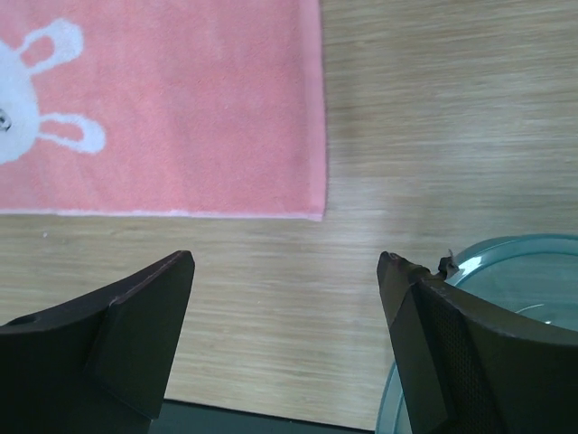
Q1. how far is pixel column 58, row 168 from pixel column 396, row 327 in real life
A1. From pixel column 396, row 327 to pixel column 58, row 168 it is 36.2 cm.

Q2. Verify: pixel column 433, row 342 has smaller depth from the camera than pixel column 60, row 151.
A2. Yes

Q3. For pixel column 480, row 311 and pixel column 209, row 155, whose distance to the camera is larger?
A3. Of the pair pixel column 480, row 311 and pixel column 209, row 155, the one farther out is pixel column 209, row 155.

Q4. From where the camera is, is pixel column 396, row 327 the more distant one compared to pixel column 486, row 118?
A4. No

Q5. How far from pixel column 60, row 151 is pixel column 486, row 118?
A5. Pixel column 60, row 151 lies at a distance from pixel column 486, row 118 of about 37.5 cm.

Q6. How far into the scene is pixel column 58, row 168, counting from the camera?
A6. In this image, the depth of pixel column 58, row 168 is roughly 35.1 cm.

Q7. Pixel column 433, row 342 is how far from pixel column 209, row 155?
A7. Between pixel column 209, row 155 and pixel column 433, row 342, the distance is 25.7 cm.

